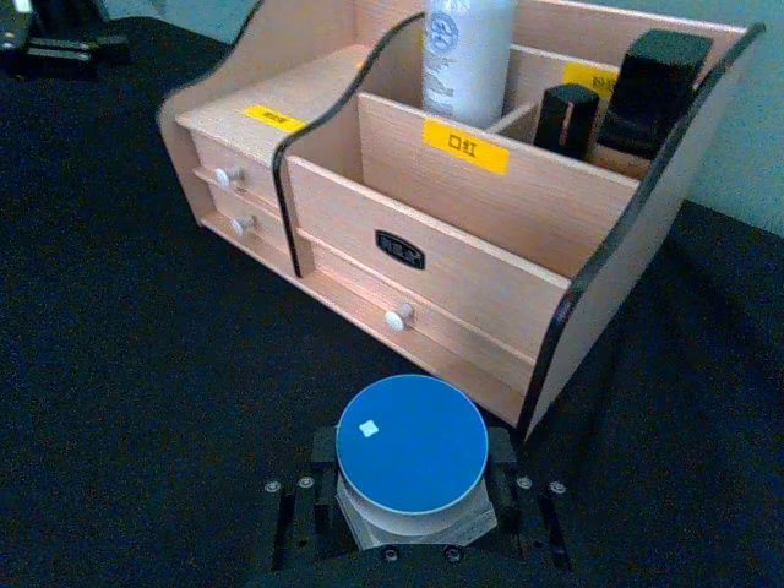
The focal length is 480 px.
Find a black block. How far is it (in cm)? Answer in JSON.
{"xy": [655, 92], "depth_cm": 19.2}
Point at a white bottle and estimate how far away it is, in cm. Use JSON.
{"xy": [466, 55], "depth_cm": 23.3}
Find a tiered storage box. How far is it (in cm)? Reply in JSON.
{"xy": [404, 251], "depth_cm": 22.8}
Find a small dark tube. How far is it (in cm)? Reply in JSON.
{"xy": [566, 119], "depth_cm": 22.1}
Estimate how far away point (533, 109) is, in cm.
26.6
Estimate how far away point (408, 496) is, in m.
0.139
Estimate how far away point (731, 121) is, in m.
0.327
